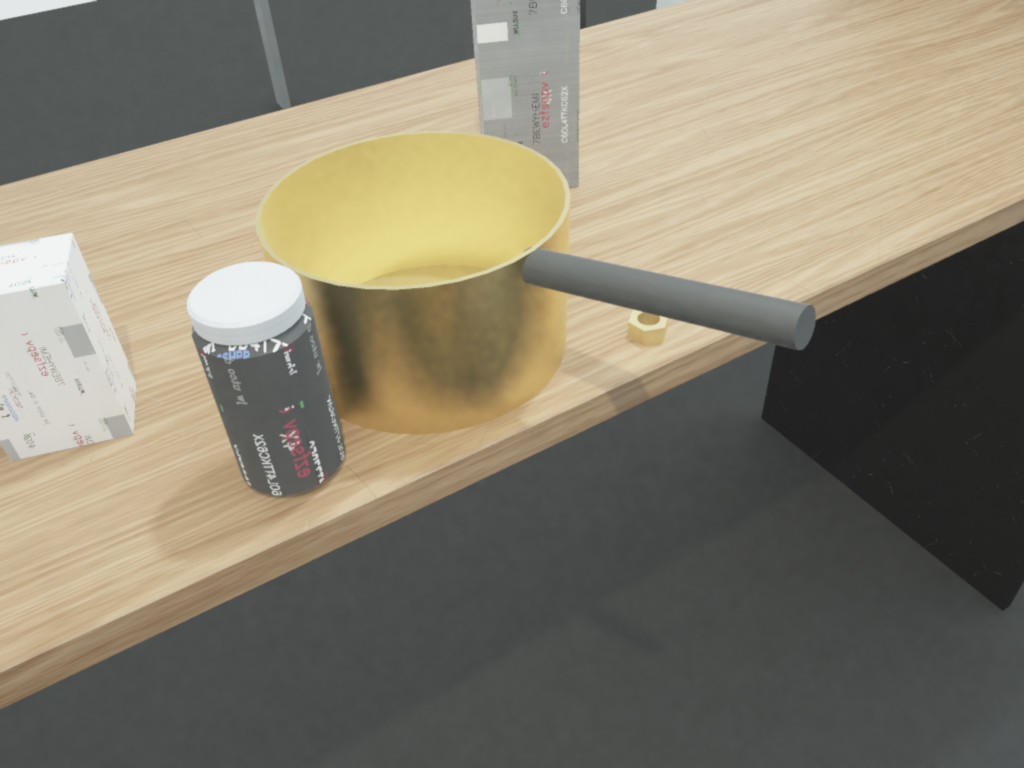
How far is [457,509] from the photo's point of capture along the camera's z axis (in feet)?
5.766

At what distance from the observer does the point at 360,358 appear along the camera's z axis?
0.523 meters

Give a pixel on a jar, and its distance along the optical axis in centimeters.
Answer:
(267, 376), 45.9 centimeters

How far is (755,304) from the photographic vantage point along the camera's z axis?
1.362ft

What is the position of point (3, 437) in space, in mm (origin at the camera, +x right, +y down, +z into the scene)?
(-317, 33, 545)

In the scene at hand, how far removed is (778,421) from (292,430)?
1546 mm

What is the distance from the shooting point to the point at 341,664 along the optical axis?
1.504m

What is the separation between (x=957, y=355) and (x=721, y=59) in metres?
0.701

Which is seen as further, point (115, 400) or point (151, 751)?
point (151, 751)

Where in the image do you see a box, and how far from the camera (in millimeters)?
[57, 353], 519 millimeters

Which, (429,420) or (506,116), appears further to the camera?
(506,116)

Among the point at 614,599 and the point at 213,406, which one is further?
the point at 614,599

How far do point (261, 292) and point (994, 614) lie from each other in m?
1.510

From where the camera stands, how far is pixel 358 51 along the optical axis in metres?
3.710

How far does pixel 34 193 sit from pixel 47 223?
0.225ft

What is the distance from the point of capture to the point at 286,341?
456mm

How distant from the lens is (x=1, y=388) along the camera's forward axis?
1.716 ft

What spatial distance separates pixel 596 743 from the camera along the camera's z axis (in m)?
1.379

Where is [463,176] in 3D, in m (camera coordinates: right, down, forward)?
(-0.036, -0.154, 0.649)
